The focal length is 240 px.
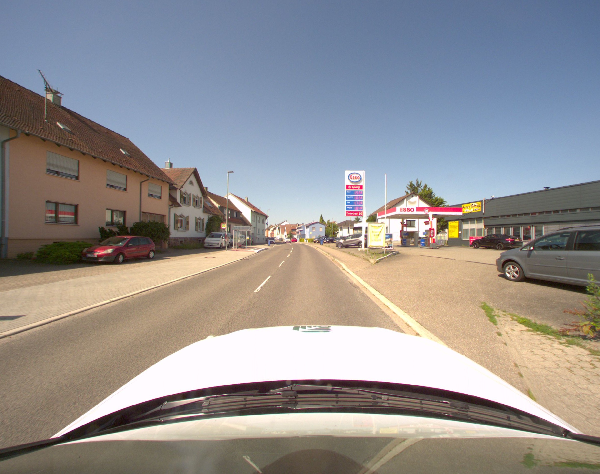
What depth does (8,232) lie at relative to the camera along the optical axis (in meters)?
12.6

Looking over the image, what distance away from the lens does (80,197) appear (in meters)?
16.1

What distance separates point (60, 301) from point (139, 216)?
688 inches

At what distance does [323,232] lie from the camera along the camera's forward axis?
259ft

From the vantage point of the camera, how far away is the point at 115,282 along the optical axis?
8040mm

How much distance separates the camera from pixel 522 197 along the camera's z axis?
25.1m

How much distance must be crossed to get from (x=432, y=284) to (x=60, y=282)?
11759 mm

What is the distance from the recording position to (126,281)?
332 inches

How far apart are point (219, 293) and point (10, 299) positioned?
4.84 m

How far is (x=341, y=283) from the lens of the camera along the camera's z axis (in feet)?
24.9

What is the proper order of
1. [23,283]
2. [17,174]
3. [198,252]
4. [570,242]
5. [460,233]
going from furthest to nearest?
[460,233], [198,252], [17,174], [23,283], [570,242]

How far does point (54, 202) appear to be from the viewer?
48.3 feet

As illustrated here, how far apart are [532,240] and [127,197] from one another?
2474 cm

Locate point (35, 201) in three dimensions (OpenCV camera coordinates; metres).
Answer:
(-14.65, -1.97, 13.70)

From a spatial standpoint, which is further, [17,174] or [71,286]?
[17,174]

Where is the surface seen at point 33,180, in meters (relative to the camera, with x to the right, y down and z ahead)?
(-14.67, -3.09, 13.57)

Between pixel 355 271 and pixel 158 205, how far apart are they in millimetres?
21128

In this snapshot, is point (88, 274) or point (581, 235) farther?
point (88, 274)

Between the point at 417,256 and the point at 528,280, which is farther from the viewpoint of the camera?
the point at 417,256

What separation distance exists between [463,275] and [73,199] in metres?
21.9

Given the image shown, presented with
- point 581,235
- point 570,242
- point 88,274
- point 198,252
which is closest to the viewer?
point 570,242

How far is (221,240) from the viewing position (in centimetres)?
2838

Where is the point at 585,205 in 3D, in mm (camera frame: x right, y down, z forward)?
(25278, -2720, 19998)
